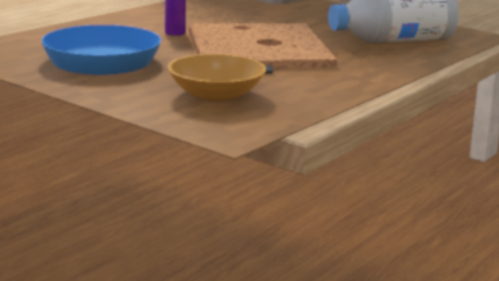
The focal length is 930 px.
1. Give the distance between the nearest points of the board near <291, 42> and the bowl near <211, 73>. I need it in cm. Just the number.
4
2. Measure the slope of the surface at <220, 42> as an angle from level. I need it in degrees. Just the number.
0
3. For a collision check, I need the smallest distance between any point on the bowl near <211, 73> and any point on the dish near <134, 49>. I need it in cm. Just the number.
5
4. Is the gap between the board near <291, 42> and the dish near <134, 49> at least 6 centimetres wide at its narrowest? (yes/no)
no
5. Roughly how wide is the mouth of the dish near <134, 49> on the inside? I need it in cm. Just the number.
12
